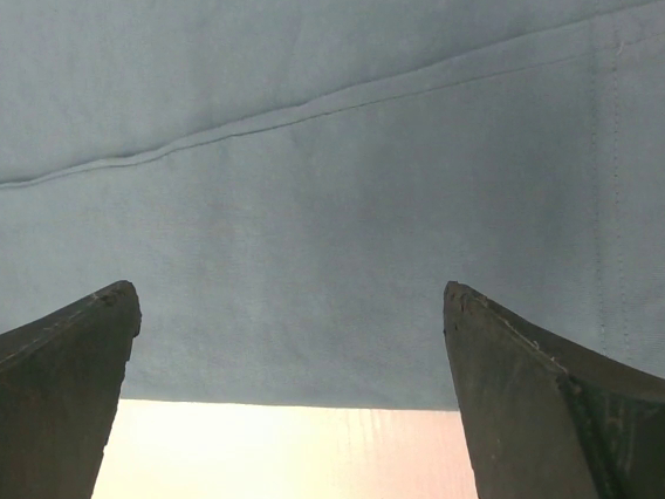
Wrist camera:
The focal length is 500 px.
Question: i need the depth for the hem at x=648, y=214
Use cm. Just the number.
Answer: 17.0

Question: Compared to pixel x=605, y=151, how much farther from the lens is pixel x=282, y=285? Use cm. Just the number.
Answer: 4.7

Question: Give the 3D distance separating the hem at x=648, y=214 and pixel x=175, y=61. Use cm. Just the number.
Answer: 19.4

Question: Tell me the distance between pixel x=509, y=364 and pixel x=374, y=425. Use cm. Just the number.
Answer: 12.6

Question: Estimate the distance between the camera and pixel x=509, y=364. Use cm. Just the number.
Answer: 10.0

Question: camera to pixel x=25, y=87 distance pls
Use cm. Just the number.
Answer: 24.8

Question: Give me the range from the camera to pixel x=175, y=61. Use cm. Just the number.
Answer: 21.7

